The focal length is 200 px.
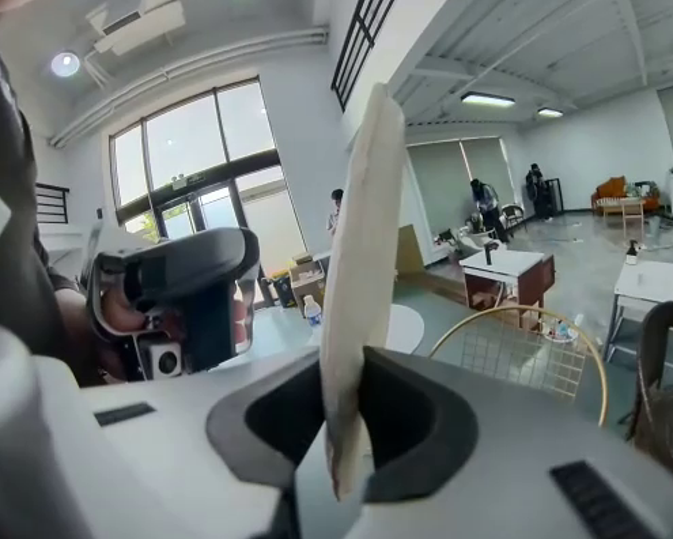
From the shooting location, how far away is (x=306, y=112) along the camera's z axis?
2.99 m

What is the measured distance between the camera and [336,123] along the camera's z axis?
3116 millimetres

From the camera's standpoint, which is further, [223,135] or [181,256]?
[223,135]

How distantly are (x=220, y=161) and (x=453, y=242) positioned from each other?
4766mm

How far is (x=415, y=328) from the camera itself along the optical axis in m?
0.74

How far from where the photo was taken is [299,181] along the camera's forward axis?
3.22 meters

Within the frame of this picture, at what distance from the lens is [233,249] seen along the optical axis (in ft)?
0.37

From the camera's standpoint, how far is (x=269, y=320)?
319.5cm

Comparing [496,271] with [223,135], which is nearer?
[496,271]

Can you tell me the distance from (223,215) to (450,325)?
147.73 inches

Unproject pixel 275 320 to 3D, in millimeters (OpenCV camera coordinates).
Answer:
(-957, 810, 3160)

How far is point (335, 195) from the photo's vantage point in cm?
249.7

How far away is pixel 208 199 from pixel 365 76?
3178 millimetres

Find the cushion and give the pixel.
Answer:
(359, 240)

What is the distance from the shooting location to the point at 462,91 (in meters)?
1.85

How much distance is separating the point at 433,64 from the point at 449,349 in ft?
8.92

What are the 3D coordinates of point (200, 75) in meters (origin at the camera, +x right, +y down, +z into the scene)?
(-2.588, -3.486, 2.423)

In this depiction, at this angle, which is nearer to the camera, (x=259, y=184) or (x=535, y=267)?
(x=535, y=267)
